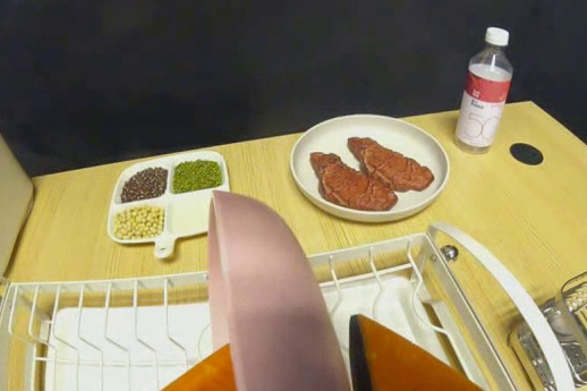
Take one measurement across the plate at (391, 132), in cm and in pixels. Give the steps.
True size ≈ 19.7 cm
Opposite edges: (290, 168), (448, 168)
Apparent size = 448 − 290 = 158 px
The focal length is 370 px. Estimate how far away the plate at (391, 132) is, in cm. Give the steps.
Depth = focal length × true size ÷ apparent size = 370 × 19.7 ÷ 158 = 46.1 cm
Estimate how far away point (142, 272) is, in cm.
32.8
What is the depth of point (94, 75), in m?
0.488
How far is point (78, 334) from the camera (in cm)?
25.3
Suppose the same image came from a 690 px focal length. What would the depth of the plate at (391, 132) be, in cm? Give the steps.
Depth = focal length × true size ÷ apparent size = 690 × 19.7 ÷ 158 = 86.0 cm
